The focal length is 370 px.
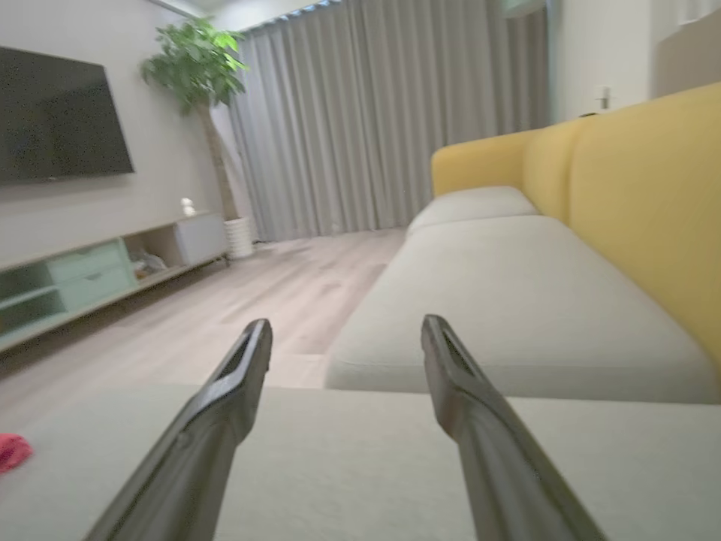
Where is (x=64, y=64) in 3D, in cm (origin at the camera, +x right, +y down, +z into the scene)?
(-182.2, -127.4, 223.9)

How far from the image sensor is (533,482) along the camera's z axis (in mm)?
61

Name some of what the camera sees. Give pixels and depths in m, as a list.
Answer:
- low TV cabinet (49, 285): 1.857 m

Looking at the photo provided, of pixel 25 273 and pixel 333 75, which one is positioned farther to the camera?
pixel 333 75

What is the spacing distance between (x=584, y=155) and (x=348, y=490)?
1289 mm

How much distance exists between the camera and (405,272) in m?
0.96

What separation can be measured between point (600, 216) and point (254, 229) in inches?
146.38

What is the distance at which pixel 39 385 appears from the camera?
149.2 cm

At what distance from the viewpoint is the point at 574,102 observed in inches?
97.47

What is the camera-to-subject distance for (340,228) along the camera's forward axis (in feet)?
13.12

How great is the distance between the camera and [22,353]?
6.222 feet

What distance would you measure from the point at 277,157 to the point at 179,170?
1.09 meters

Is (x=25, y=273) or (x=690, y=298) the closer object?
(x=690, y=298)

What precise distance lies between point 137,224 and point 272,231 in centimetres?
164.2

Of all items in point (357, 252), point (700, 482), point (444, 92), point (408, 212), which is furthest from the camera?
point (408, 212)

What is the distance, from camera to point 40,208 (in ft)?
6.86

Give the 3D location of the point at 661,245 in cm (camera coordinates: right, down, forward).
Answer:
(54.9, -4.5, 69.8)

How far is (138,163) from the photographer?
278.9 cm
